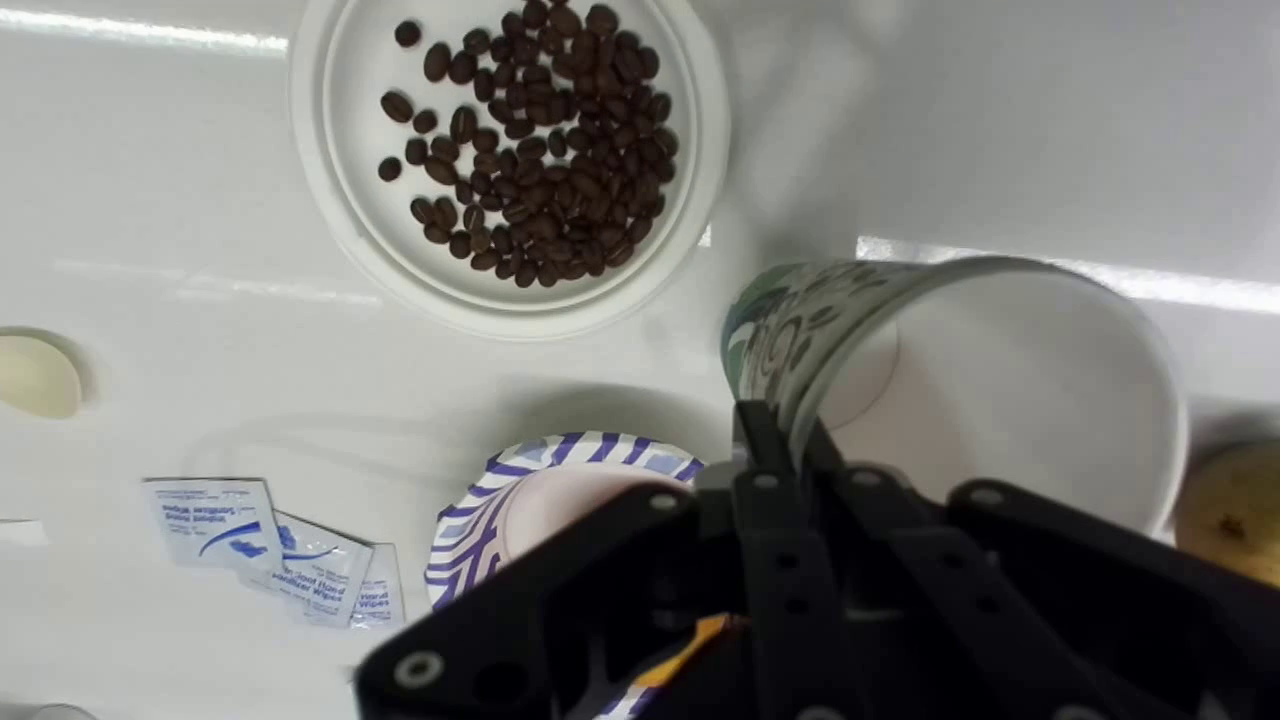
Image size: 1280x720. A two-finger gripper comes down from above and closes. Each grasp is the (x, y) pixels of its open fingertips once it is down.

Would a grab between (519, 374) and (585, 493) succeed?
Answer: Yes

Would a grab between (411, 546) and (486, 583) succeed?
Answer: No

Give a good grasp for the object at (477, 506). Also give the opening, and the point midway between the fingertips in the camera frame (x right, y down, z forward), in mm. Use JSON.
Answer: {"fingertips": [[487, 388], [567, 490]], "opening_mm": 58, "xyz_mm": [-50, 32, 311]}

